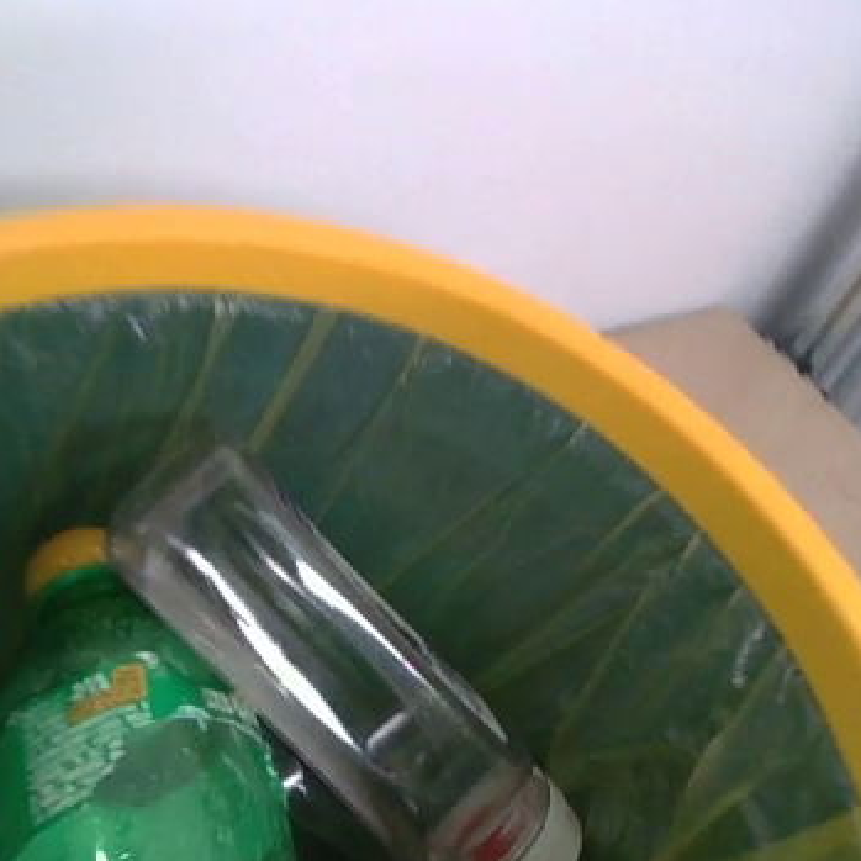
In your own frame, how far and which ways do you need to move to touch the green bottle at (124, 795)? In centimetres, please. Looks like 5.9 cm to the left, 8.5 cm down and 6.1 cm forward.
